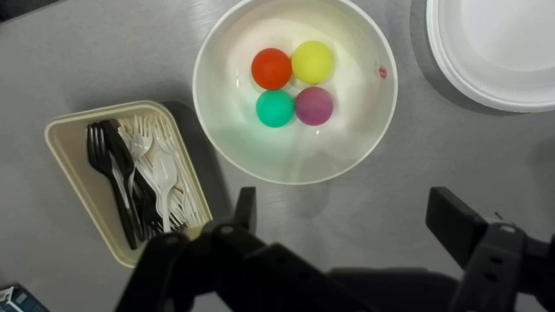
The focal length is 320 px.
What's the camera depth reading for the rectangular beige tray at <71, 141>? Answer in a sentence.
The distance from the camera to the rectangular beige tray at <71, 141> is 37.2 cm.

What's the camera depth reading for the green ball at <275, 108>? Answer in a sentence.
The distance from the camera to the green ball at <275, 108> is 31.9 cm.

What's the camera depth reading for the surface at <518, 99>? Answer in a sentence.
The distance from the camera to the surface at <518, 99> is 32.6 cm.

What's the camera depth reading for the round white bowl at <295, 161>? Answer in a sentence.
The distance from the camera to the round white bowl at <295, 161> is 34.1 cm.

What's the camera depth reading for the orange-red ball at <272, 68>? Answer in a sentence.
The distance from the camera to the orange-red ball at <272, 68> is 30.2 cm.

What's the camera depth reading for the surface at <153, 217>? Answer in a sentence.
The distance from the camera to the surface at <153, 217> is 42.5 cm.

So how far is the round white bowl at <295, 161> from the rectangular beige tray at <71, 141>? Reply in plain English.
Straight-line distance, the round white bowl at <295, 161> to the rectangular beige tray at <71, 141>: 26.2 cm.

